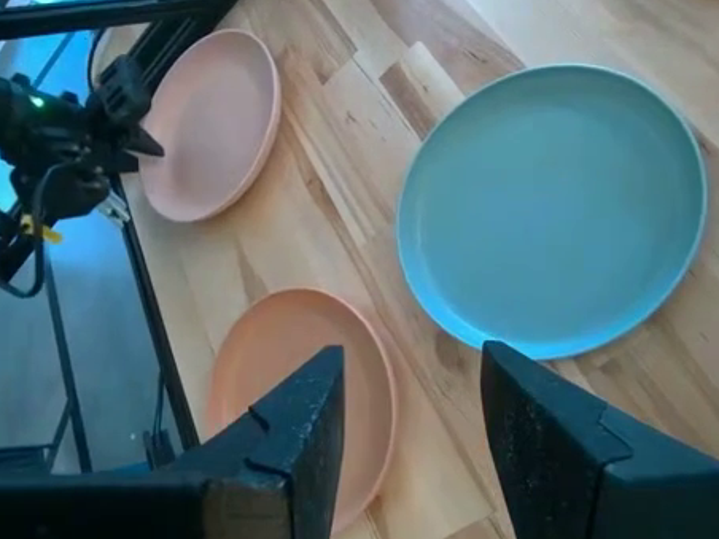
- Is the point at [536, 91] less than 18 cm away from where the picture was taken? (Y/N)
- N.
- What's the distance from my viewpoint to the point at [385, 323]?
- About 38.1 cm from the camera.
- What distance separates the point at [443, 291] from the camera?
- That's 35.7 cm.
- Please verify whether the lens is less than 10 cm from the point at [414, 242]. (Y/N)
- N.
- Camera-to-point at [463, 277] range?
- 35.1 cm or so.
